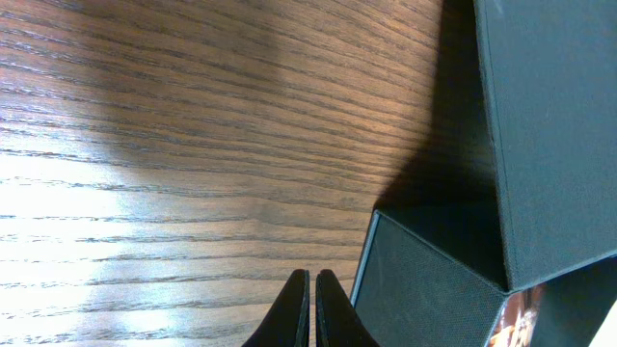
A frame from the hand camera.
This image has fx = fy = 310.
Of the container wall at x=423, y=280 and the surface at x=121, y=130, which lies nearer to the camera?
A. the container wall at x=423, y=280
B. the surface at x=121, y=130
B. the surface at x=121, y=130
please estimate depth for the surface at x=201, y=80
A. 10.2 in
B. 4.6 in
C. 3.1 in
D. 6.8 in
B. 4.6 in
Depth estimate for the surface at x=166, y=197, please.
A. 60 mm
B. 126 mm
B. 126 mm
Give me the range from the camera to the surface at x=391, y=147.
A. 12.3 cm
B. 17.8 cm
B. 17.8 cm
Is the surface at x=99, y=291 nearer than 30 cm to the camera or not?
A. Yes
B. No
A. Yes
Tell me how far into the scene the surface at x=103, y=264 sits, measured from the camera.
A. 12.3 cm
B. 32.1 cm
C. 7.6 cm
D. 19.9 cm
A. 12.3 cm
